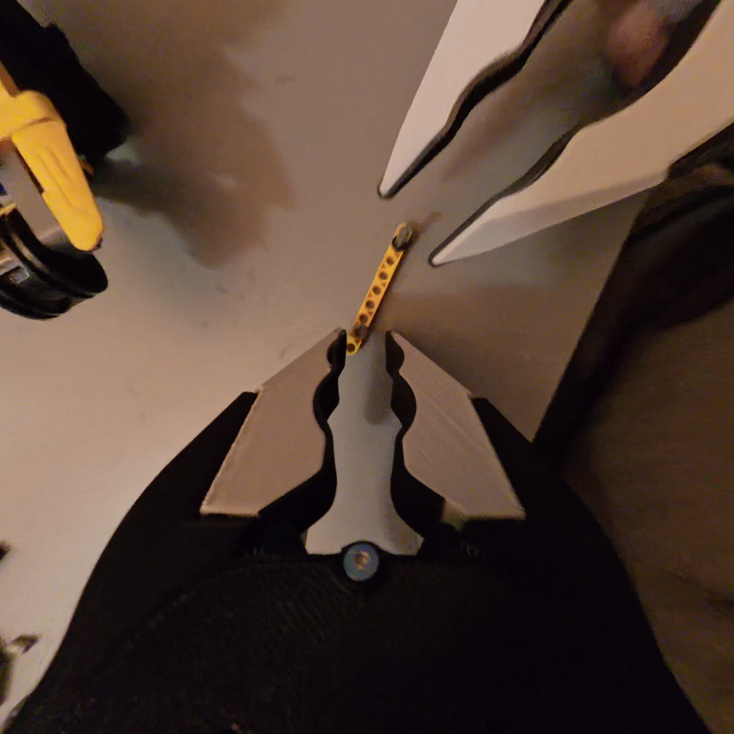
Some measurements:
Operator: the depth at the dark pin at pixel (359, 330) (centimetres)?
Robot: Its depth is about 16.1 cm.
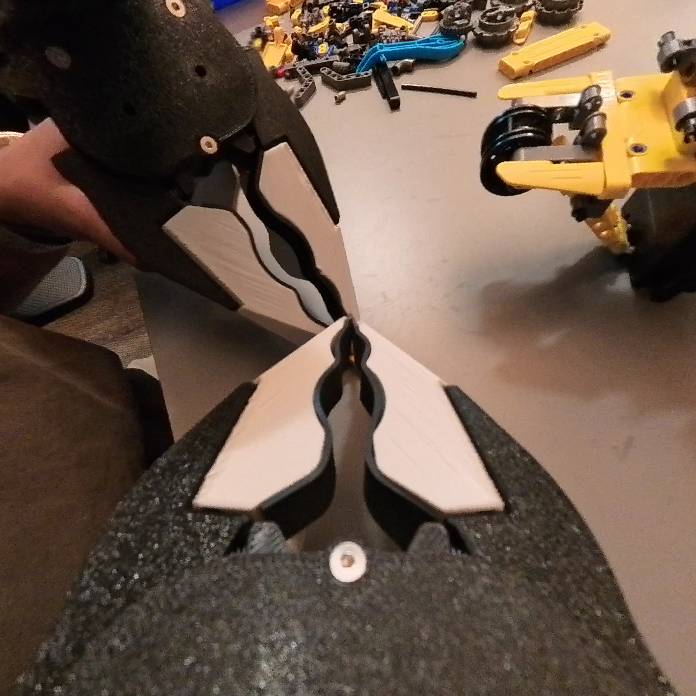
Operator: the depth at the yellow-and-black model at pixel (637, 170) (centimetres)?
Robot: Its depth is about 12.1 cm.
